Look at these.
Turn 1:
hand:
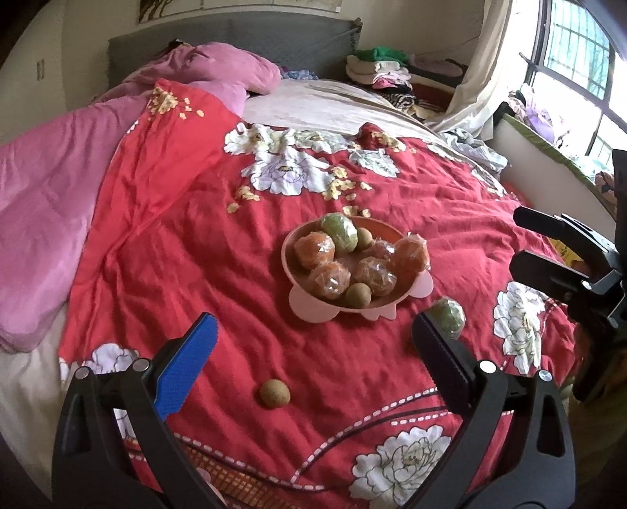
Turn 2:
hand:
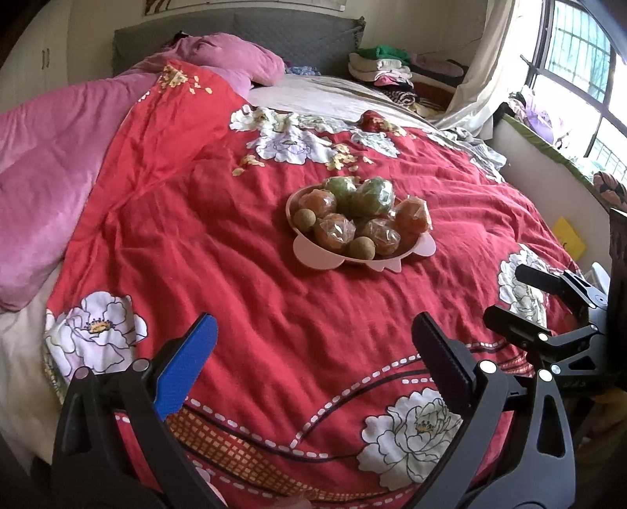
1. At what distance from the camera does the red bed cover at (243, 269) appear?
Roughly 0.201 m.
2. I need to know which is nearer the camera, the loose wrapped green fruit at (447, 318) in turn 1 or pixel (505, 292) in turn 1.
The loose wrapped green fruit at (447, 318) in turn 1.
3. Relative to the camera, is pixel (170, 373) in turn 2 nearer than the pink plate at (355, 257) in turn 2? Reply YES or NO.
YES.
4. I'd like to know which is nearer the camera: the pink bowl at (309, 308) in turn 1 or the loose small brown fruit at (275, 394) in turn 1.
The loose small brown fruit.
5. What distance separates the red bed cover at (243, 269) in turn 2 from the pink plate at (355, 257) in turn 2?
Roughly 0.100 m.
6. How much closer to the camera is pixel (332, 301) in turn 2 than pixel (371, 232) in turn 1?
0.110 m.
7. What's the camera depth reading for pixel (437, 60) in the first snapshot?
Roughly 1.288 m.
